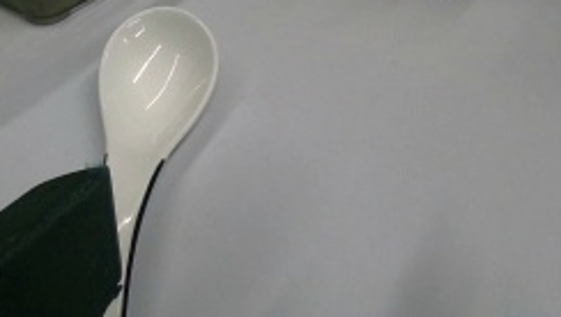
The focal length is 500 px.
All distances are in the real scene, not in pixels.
distance from the spot at (72, 311) to the spot at (394, 157) is roughly 139 mm
The vector from the spot at (288, 249) to the spot at (405, 189) has a length of 50 mm.
The spot at (72, 311) appears at a camera distance of 72 mm.
Between the spot at (288, 249) and the spot at (219, 26), the one more in the foreground is the spot at (288, 249).
